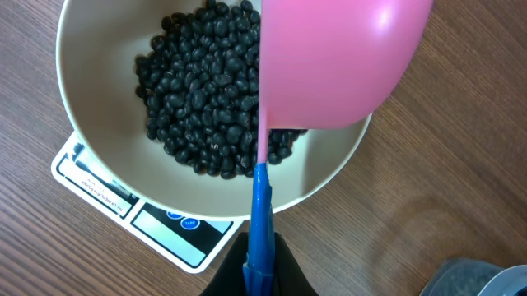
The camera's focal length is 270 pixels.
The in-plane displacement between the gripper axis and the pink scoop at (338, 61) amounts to 2.2 cm right and 6.2 cm up.
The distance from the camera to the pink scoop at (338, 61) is 7.4 cm.
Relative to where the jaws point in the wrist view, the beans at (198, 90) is 3.2 cm up.
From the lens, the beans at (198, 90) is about 17.6 cm away.
